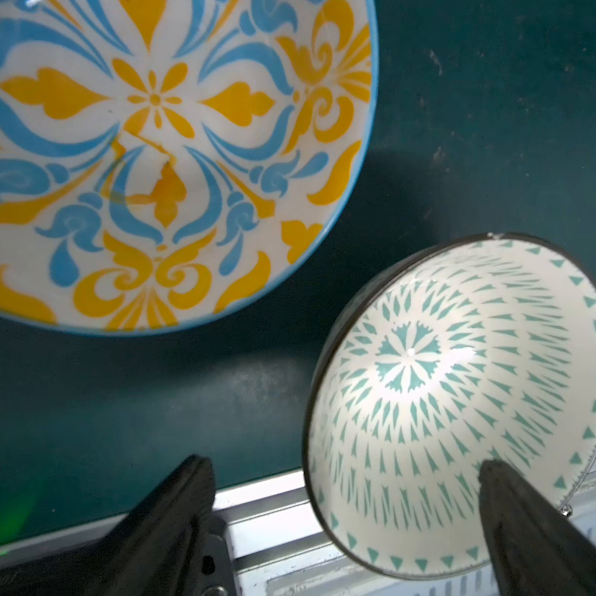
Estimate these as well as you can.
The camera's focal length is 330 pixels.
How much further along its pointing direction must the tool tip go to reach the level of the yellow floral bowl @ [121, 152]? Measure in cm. 5.4
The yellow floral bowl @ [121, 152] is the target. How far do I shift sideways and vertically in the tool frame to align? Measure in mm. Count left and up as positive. (73, 76)
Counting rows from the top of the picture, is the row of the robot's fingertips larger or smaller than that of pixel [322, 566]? smaller
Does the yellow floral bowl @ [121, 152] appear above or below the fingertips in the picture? above
